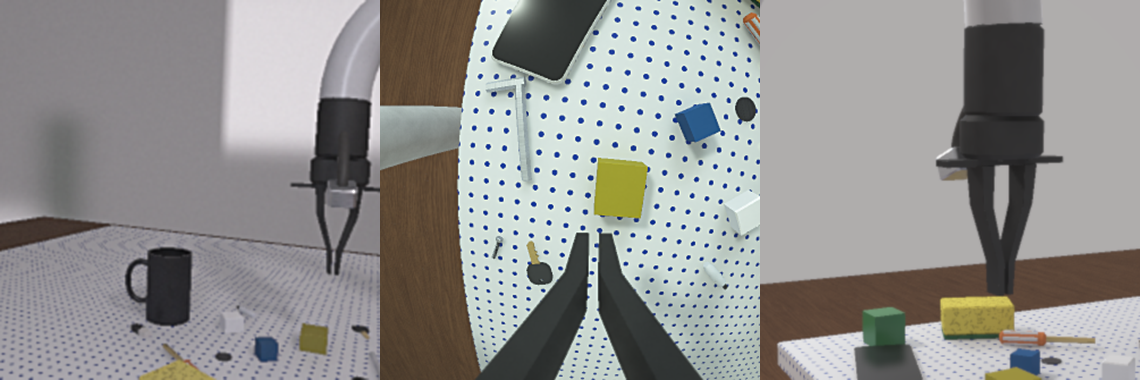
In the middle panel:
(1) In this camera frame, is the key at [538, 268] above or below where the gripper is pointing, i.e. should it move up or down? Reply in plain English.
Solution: Down in the wrist-cam view.
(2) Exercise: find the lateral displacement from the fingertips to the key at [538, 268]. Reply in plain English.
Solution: Best guess: 55 millimeters to the left.
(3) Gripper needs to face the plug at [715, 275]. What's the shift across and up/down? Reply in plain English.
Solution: Shift it 122 millimeters to the right and 86 millimeters down.
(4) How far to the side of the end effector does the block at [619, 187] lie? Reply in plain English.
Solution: About 19 millimeters to the right.
